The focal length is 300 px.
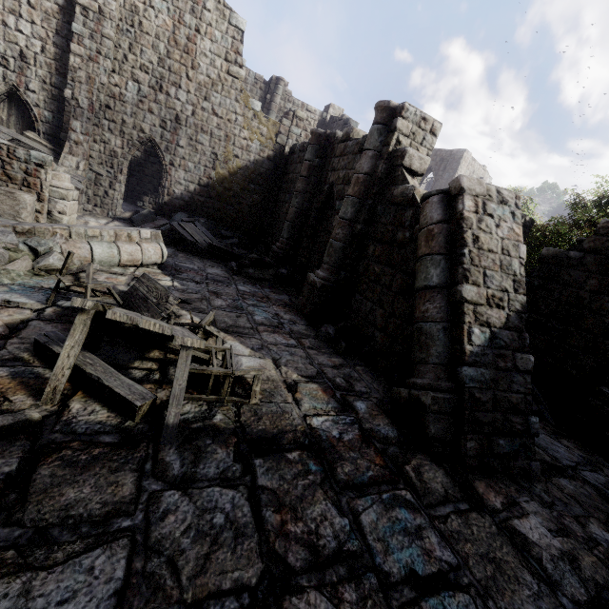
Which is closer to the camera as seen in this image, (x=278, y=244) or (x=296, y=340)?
(x=296, y=340)

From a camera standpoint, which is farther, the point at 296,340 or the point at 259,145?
the point at 259,145

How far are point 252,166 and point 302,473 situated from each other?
16.0 metres

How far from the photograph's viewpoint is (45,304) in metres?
5.17

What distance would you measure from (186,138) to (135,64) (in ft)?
10.6

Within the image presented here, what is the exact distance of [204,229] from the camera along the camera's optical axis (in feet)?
45.5

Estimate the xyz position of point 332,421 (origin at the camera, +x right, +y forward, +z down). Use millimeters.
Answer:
(413, 4477, 1714)

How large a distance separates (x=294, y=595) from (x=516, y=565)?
241 centimetres

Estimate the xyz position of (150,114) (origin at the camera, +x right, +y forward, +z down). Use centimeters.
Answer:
(-703, 1392, -868)

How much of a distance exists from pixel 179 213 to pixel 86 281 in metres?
11.0

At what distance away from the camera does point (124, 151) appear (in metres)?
14.0

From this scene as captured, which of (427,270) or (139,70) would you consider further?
(139,70)

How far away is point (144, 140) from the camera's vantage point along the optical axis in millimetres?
14164

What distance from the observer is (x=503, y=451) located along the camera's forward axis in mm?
4562

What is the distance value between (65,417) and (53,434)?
0.25 metres

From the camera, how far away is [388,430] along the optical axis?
4680 millimetres

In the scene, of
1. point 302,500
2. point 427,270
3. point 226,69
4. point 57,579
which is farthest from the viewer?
point 226,69

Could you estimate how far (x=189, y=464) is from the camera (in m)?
3.04

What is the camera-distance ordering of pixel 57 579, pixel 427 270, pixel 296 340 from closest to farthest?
pixel 57 579 → pixel 427 270 → pixel 296 340

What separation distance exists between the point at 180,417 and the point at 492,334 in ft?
15.6

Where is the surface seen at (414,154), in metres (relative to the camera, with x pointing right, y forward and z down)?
(2.66, 7.37, -3.63)

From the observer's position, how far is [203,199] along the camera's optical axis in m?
15.9

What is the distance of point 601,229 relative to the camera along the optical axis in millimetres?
7699
